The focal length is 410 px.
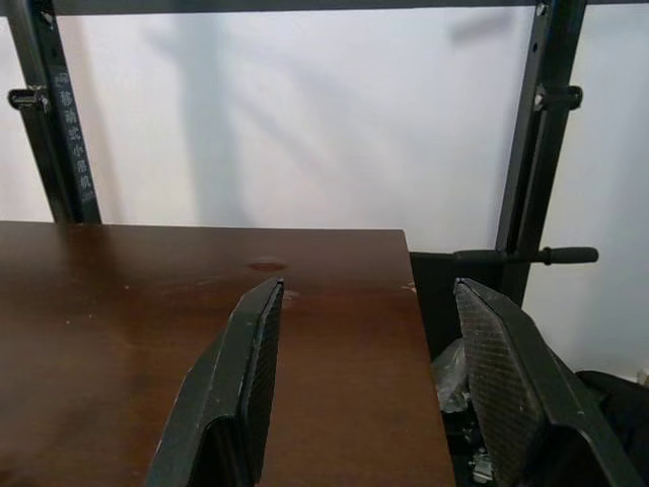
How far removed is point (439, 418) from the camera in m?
0.256

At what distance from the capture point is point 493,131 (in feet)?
2.519

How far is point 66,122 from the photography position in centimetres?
70.5

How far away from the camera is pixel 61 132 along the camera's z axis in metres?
0.699

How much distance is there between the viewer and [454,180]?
0.807 meters

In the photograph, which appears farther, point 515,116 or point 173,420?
point 515,116

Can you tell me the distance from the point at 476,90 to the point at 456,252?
0.298 meters

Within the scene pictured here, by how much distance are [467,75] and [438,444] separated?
2.213 ft

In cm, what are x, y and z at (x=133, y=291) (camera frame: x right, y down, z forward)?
(-19.0, 5.3, 40.8)

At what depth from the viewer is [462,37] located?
718 millimetres

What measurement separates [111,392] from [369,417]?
0.172 metres

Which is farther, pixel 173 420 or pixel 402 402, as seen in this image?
pixel 402 402

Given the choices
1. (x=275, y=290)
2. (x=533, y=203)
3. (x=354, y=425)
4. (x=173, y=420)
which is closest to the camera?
(x=173, y=420)

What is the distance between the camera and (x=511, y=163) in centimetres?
66.7

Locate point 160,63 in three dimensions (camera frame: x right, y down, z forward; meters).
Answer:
(-0.317, -0.336, 0.797)

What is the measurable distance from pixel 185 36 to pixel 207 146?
0.206 m

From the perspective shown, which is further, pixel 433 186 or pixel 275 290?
pixel 433 186

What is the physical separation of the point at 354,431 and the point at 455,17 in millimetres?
707

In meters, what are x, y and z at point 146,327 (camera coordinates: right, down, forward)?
(-0.150, 0.075, 0.346)

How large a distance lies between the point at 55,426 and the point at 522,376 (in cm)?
27.9

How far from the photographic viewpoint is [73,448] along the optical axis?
0.234 metres

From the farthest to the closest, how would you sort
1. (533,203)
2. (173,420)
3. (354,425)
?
(533,203), (354,425), (173,420)

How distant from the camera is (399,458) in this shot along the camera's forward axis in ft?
0.746
